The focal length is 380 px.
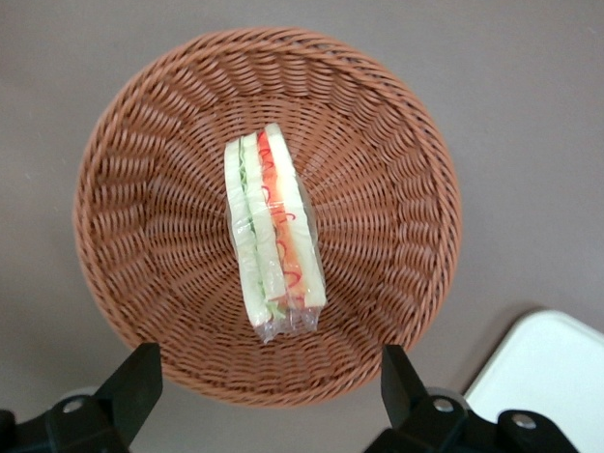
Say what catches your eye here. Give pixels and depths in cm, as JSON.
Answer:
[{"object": "basket", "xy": [396, 186], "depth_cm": 31.8}]

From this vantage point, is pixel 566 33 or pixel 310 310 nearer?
pixel 310 310

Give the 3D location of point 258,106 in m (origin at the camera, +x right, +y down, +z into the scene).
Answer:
(-0.036, -0.098, 0.307)

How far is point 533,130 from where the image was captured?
323mm

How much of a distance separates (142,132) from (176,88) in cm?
4.4

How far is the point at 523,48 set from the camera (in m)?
0.311

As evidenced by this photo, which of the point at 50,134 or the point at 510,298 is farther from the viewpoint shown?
the point at 510,298

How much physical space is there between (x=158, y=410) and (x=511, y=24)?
477 millimetres

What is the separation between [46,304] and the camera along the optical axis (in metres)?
0.352

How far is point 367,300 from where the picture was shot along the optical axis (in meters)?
0.336

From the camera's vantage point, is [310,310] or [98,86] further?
[98,86]

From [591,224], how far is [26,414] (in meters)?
0.572

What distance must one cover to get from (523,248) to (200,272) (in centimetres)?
29.4

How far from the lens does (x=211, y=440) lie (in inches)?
14.84

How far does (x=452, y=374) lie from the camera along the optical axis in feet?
1.191

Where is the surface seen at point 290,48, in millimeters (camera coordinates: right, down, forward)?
(-8, -122, 258)

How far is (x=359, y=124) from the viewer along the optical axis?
30.9 cm

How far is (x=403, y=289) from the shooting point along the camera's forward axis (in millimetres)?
313
